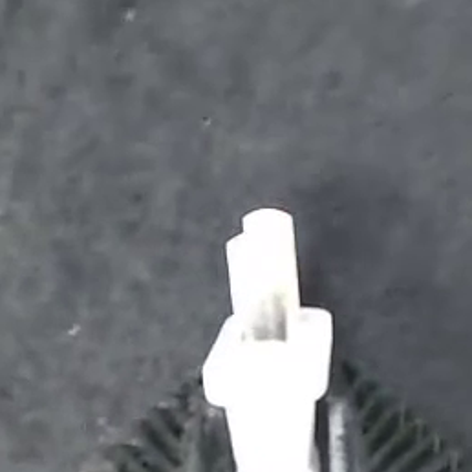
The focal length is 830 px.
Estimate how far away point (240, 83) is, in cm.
11.4
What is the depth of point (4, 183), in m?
0.117
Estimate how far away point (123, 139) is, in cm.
11.6
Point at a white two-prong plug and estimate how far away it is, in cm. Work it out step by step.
Position in the image: (273, 460)
Endpoints: (211, 405), (315, 413)
Apparent size = sqrt((315 - 211)**2 + (413 - 405)**2) = 104 px
True size ~ 1.4 cm
Depth = focal length * true size / apparent size = 830 * 1.4 / 104 = 11.2 cm
